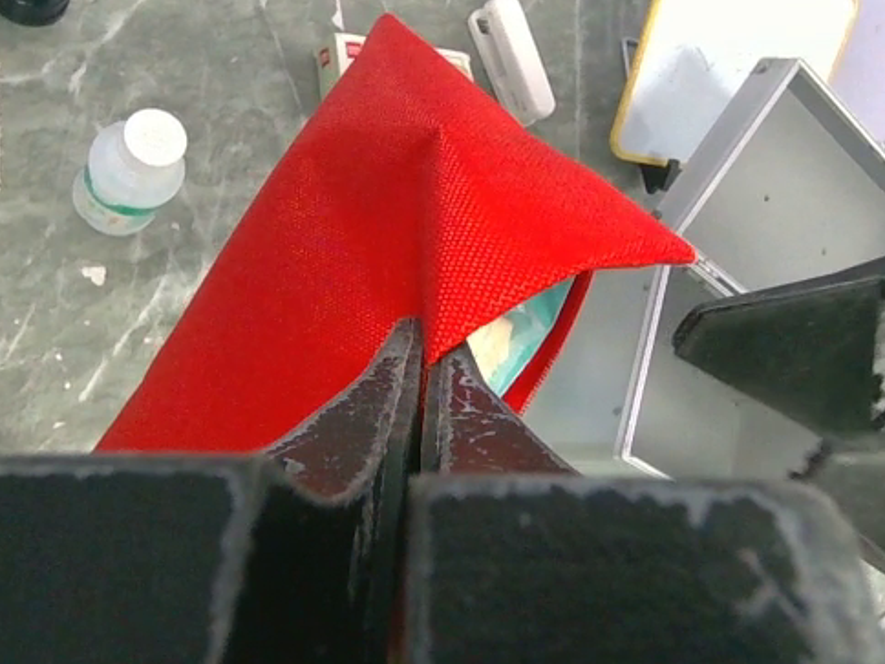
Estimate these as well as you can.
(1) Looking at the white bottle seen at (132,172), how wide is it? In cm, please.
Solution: 4.5
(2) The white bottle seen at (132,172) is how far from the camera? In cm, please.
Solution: 34.1
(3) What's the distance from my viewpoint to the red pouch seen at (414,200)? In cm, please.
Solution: 15.7
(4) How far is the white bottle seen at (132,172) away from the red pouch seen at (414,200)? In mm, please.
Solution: 237
